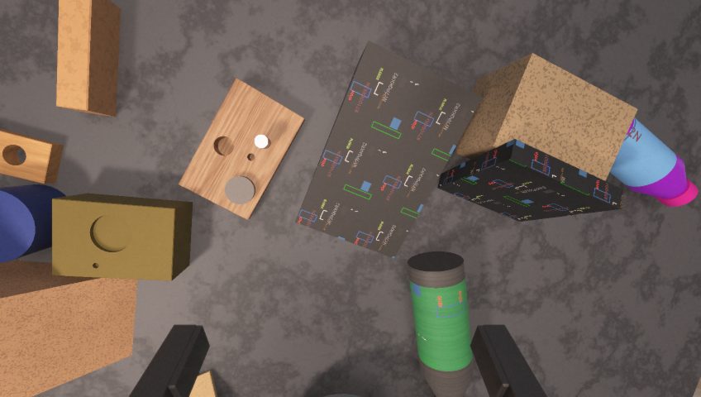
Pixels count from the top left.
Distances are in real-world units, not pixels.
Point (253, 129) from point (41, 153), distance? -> 16.7 centimetres
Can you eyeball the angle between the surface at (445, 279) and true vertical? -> 86 deg
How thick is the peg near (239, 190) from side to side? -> 2.4 centimetres
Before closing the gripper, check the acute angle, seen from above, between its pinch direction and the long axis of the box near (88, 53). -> 83 deg
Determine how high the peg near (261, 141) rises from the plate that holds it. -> 2.1 centimetres
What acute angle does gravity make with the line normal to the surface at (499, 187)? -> 72 deg
